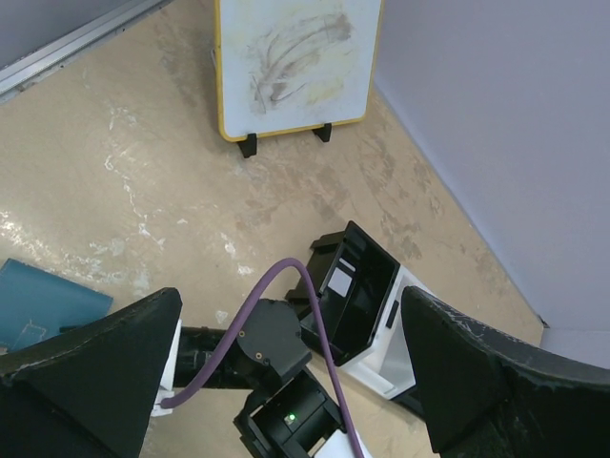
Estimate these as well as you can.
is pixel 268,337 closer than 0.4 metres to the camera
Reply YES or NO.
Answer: YES.
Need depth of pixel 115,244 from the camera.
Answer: Maybe 0.429 metres.
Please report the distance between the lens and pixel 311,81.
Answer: Pixel 311,81 sits about 0.551 metres away.
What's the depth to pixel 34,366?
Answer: Estimated at 0.070 metres.
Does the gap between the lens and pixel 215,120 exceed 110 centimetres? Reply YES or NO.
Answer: NO.
